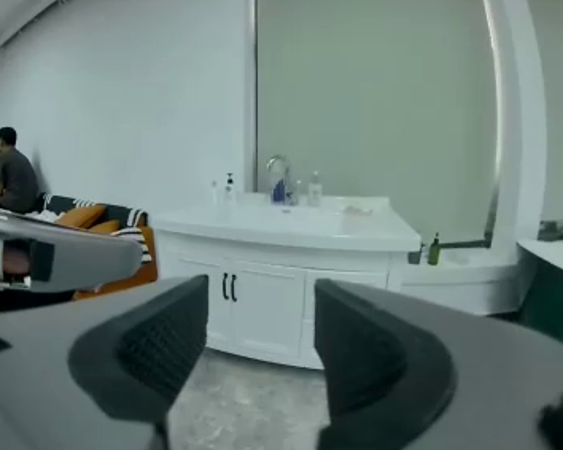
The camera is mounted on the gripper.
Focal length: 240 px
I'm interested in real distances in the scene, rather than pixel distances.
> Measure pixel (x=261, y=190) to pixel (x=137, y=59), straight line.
The distance is about 124 cm.
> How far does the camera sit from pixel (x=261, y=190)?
The camera is 146 cm from pixel (x=261, y=190).
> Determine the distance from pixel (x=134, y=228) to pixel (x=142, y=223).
Approximately 7 cm.
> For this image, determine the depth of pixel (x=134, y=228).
143 cm, roughly.
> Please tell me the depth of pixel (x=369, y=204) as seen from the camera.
Approximately 118 cm.
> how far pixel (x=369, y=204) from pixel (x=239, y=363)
Straight line: 99 cm.
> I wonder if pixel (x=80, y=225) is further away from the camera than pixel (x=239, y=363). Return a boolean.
true
